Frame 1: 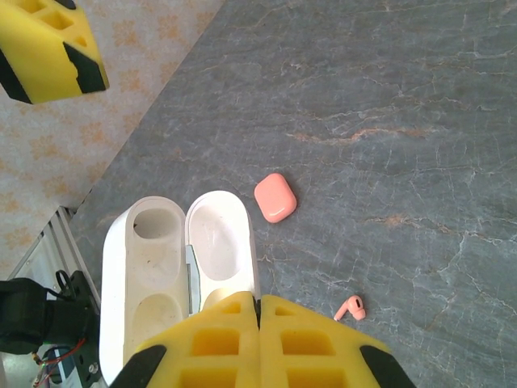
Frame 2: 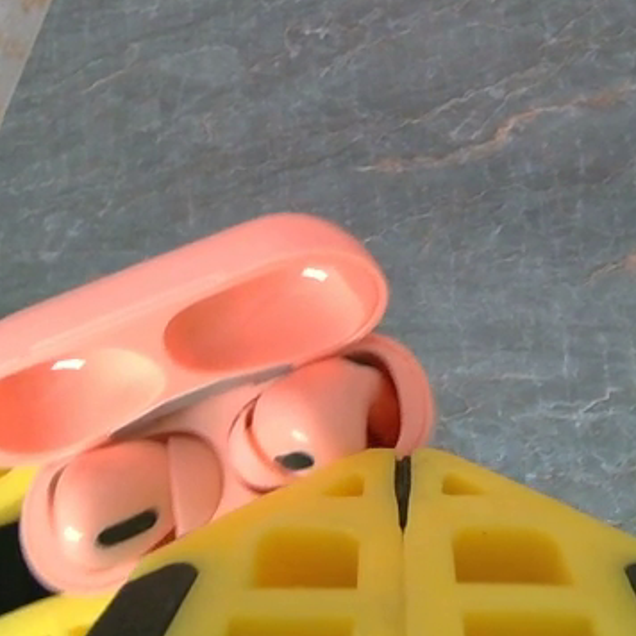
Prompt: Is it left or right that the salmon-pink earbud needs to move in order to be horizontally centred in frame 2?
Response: Right

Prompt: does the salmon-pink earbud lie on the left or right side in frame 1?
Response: Right

